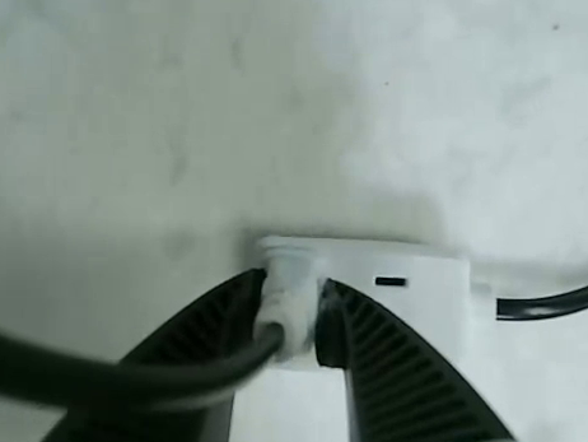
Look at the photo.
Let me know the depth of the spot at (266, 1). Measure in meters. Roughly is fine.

The estimated depth of the spot at (266, 1) from the camera is 0.12 meters.

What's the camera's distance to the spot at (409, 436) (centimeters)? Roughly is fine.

The distance between the lens and the spot at (409, 436) is 9 centimeters.

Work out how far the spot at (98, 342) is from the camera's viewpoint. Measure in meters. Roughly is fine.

The distance between the lens and the spot at (98, 342) is 0.15 meters.

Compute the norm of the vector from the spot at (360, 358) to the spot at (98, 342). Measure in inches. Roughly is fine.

The distance separating the spot at (360, 358) and the spot at (98, 342) is roughly 3 inches.

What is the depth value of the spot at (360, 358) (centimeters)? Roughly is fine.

The camera is separated from the spot at (360, 358) by 11 centimeters.

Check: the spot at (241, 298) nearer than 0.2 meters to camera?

yep

